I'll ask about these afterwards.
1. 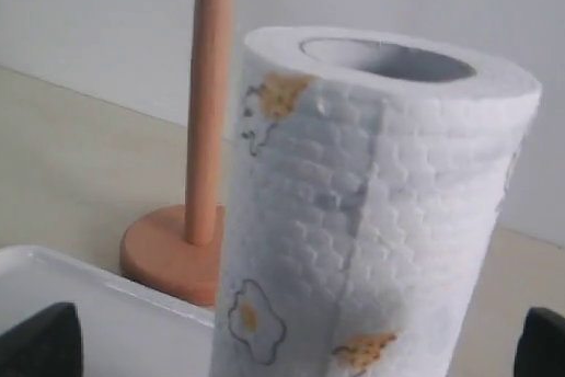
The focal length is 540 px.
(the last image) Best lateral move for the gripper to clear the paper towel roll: left.
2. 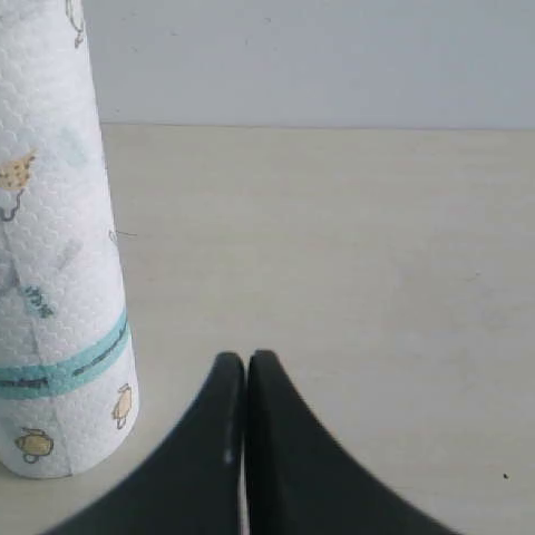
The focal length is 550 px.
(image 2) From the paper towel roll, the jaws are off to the right as seen in the photo.
